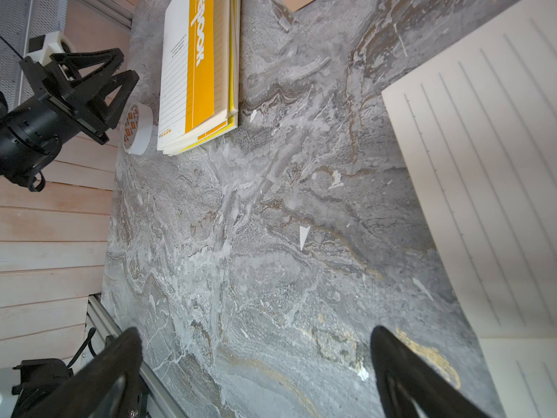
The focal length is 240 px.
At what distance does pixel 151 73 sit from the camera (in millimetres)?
455

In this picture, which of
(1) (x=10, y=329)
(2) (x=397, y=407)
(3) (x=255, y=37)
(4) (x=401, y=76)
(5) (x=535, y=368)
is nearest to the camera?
(2) (x=397, y=407)

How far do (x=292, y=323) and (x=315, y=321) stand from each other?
22 mm

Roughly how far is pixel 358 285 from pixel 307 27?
0.21 metres

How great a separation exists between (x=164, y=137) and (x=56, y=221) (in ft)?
1.46

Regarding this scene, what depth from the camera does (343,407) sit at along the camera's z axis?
16.9cm

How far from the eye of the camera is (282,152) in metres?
0.22

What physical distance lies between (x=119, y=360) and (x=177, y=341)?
272 millimetres

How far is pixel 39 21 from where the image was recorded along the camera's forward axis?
437mm

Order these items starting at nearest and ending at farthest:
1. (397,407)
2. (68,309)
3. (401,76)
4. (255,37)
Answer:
(397,407), (401,76), (255,37), (68,309)

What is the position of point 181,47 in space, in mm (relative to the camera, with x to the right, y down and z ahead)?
(-126, -194, 293)

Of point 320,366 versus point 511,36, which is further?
point 320,366

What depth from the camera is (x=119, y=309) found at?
0.45 meters

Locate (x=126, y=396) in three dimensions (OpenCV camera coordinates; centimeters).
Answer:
(-5.4, 6.2, 8.0)

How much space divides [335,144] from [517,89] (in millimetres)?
97

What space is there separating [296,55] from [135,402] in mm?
464

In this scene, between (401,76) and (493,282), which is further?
(401,76)

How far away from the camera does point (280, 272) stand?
0.21 meters

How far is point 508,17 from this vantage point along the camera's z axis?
5.32 inches

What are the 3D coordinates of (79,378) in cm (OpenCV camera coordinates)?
(-5.8, 4.6, 6.3)

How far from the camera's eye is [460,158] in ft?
0.47

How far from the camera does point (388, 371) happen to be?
0.09 metres

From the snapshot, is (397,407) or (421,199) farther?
(421,199)
